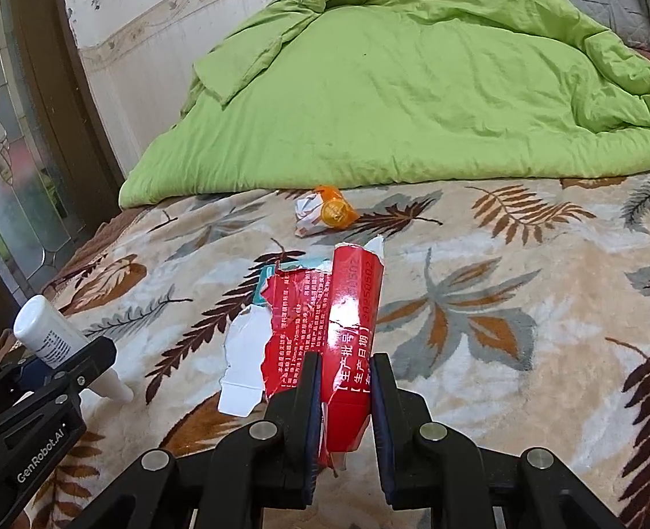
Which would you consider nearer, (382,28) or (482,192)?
(482,192)

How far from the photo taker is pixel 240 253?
413mm

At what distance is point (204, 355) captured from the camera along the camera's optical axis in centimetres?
29.6

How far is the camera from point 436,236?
1.184ft

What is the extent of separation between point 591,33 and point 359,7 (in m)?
0.49

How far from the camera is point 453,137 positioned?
1.594 ft

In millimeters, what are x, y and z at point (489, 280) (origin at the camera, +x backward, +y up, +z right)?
(-287, -14, 145)

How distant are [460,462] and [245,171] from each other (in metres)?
0.58

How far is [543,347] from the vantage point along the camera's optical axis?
209 mm

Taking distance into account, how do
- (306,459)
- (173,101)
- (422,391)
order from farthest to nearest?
(173,101)
(422,391)
(306,459)

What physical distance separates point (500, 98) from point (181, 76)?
0.93 metres

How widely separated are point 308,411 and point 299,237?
1.195 feet

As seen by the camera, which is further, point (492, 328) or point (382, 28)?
point (382, 28)

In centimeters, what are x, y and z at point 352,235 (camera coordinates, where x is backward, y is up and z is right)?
(-41.4, 3.4, 3.3)

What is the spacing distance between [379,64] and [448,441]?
2.035 ft

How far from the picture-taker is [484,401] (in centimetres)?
19.4

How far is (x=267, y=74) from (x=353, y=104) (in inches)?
7.42

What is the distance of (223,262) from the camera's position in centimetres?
40.1

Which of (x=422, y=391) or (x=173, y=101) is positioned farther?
(x=173, y=101)

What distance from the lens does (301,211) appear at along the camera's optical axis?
0.41 metres

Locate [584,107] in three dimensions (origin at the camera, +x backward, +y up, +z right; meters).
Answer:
(-0.434, 0.271, 0.434)

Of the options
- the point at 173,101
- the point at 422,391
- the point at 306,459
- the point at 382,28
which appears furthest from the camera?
the point at 173,101

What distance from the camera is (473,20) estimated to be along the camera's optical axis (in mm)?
531
